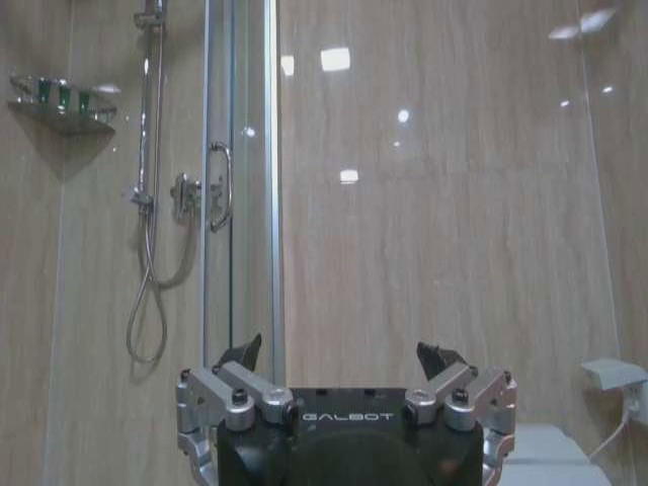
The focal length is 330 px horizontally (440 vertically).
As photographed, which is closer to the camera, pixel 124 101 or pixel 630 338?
pixel 630 338

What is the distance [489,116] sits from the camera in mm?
1125

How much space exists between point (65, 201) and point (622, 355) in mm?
1963

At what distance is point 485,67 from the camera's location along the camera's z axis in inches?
45.06

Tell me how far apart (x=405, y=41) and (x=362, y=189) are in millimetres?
447

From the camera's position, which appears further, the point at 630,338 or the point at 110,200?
the point at 110,200

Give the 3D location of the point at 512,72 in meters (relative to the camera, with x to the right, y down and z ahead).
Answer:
(0.655, -0.462, 1.132)

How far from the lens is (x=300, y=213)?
1.183m

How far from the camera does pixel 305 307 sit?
1.143 m

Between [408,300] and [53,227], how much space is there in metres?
1.310

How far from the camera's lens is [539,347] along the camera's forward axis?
103.2 centimetres

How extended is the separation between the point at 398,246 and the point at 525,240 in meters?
0.413

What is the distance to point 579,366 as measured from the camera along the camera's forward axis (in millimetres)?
1002

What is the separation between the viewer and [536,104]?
1.111 metres

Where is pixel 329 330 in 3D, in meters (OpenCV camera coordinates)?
(0.015, 0.208, 1.122)

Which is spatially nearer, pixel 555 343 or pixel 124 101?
pixel 555 343

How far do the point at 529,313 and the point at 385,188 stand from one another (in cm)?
55.3

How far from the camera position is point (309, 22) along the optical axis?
126.5cm

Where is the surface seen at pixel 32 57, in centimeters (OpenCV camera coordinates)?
(-103.0, -51.0, 116.5)

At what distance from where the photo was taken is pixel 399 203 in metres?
1.132

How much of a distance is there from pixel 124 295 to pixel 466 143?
50.46 inches
